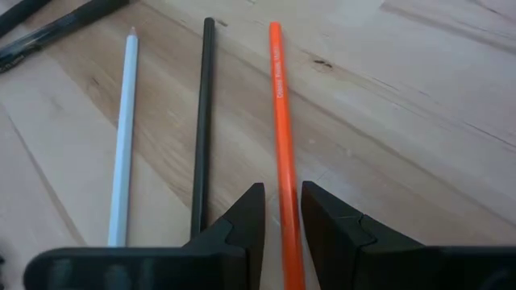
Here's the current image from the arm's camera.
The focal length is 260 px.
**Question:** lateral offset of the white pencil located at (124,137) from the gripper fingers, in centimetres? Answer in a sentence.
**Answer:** Laterally, the white pencil located at (124,137) lies away from the gripper tips by 8.2 cm to the left.

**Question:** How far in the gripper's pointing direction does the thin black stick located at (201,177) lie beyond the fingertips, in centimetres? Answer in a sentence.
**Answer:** Looking down the gripper's axis, the fingertips are behind the thin black stick located at (201,177) by 1.3 cm.

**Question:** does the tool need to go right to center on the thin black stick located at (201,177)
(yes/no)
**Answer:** No

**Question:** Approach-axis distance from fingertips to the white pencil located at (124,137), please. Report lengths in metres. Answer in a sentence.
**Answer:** The axial distance from the jaws to the white pencil located at (124,137) is 0.036 m.

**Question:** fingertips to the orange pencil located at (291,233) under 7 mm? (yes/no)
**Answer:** No

